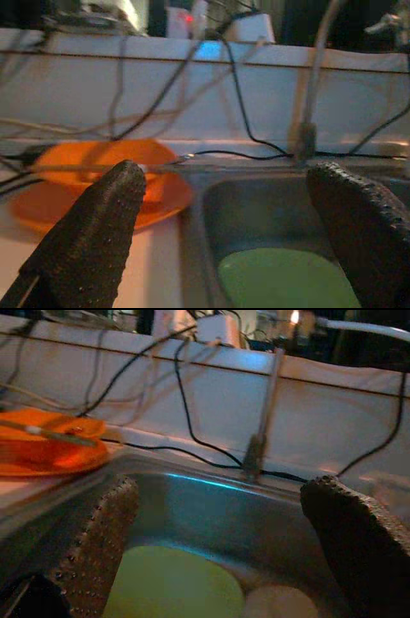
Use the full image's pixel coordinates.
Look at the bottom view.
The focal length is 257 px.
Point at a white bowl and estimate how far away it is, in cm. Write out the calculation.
Pixel: (282, 604)
Edges: (246, 601), (312, 601)
Size in pixels = 312 − 246 = 66 px
Physical size ≈ 10.2 cm
Distance from the camera = focal length × physical size / size in pixels = 257 × 10.2 / 66 = 39.7 cm
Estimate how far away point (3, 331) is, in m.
0.587
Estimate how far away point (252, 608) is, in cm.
39.5
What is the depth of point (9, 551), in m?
0.261
